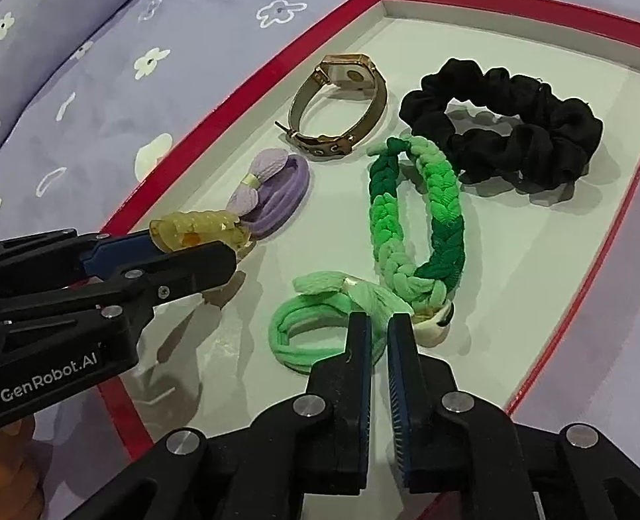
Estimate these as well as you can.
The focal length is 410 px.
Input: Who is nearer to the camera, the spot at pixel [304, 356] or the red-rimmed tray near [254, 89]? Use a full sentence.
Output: Depth-wise, of the spot at pixel [304, 356] and the red-rimmed tray near [254, 89], the nearer is the spot at pixel [304, 356].
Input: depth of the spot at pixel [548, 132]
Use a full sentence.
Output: The estimated depth of the spot at pixel [548, 132] from the camera is 13.2 centimeters.
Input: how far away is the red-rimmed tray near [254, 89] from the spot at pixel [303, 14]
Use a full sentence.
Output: The direct distance between the spot at pixel [303, 14] and the red-rimmed tray near [254, 89] works out to 9.7 centimeters.
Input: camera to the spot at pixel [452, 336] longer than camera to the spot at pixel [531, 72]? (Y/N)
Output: N.
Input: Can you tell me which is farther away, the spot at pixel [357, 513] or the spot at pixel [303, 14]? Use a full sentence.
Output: Looking at the spot at pixel [357, 513] and the spot at pixel [303, 14], the one further back is the spot at pixel [303, 14].
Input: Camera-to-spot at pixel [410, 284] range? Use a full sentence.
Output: The range from the camera to the spot at pixel [410, 284] is 13.2 centimeters.
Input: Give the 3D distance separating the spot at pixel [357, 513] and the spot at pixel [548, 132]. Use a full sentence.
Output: From the spot at pixel [357, 513] to the spot at pixel [548, 132] it is 15.3 centimeters.
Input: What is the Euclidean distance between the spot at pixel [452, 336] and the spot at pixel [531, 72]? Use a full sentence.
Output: A string stretched from the spot at pixel [452, 336] to the spot at pixel [531, 72] would measure 14.4 centimeters.
